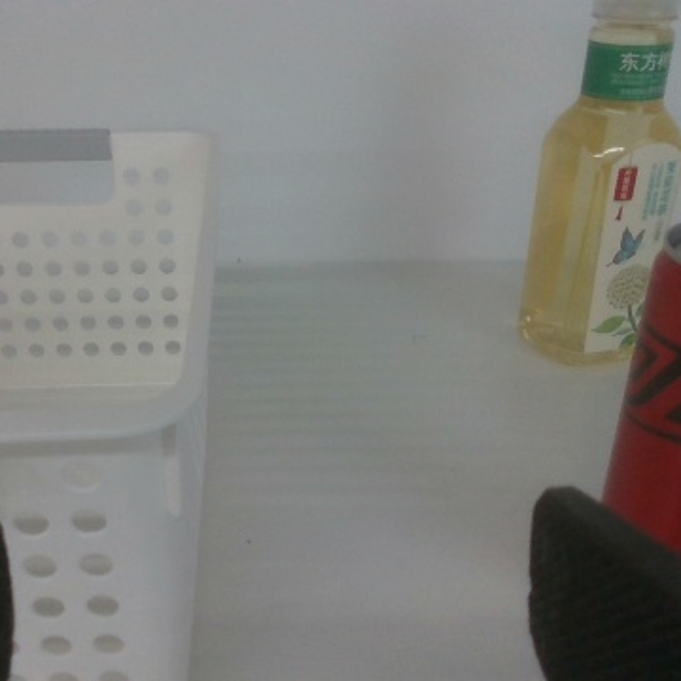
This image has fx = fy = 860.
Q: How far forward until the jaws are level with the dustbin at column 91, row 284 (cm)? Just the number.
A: 33.4
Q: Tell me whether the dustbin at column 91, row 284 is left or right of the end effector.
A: left
